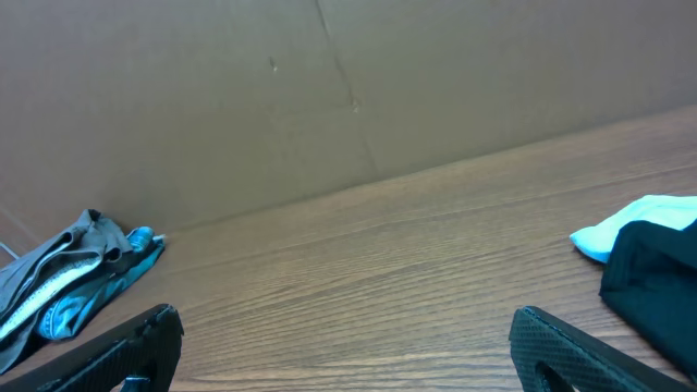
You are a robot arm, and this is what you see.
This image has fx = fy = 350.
Where does the light blue garment @ [669, 211] sit laterally compared with the fingertips? In inches, please. Answer in JSON. Positive means right.
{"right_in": 11.8}
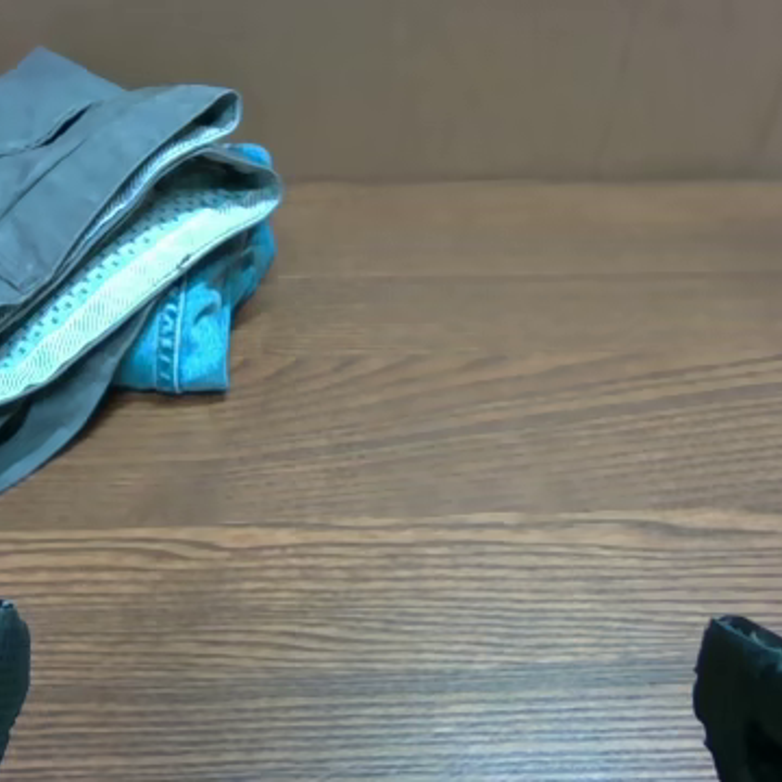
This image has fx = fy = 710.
Where does the blue fabric @ [174, 361] sit laterally compared with the fingertips? In inches, please. Answer in JSON. Positive means right.
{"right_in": -3.9}
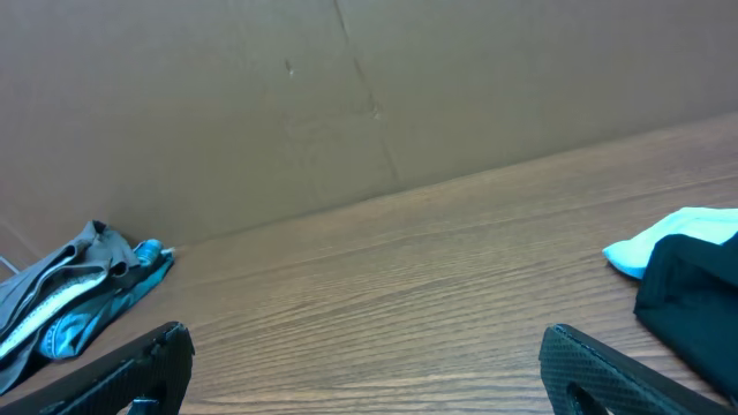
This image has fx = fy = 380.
Where does the light blue garment @ [706, 224] sit laterally compared with the fingertips? In inches, please. Answer in JSON. Use signs: + is right.
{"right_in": 11.8}
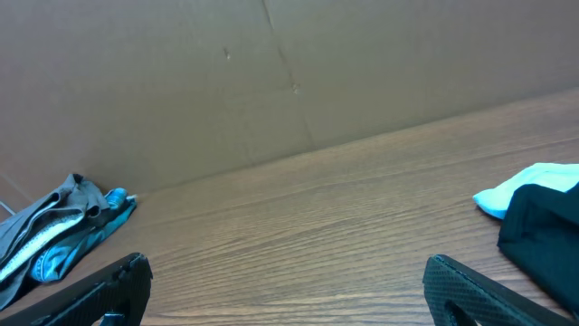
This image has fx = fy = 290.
Where does the light blue garment @ [554, 176] sit laterally compared with the fingertips? In inches, please. Answer in JSON. Count right as positive.
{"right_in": 11.8}
